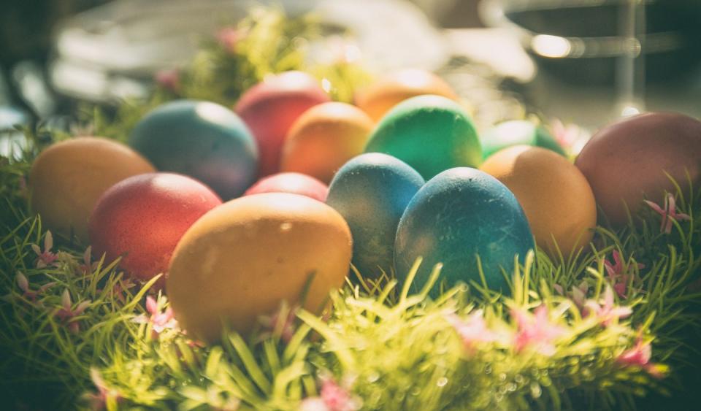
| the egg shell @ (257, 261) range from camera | 12.5 in. |
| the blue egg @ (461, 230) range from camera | 12.9 in. |
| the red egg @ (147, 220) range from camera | 14.3 in. |
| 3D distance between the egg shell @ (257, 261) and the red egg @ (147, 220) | 2.5 in. |
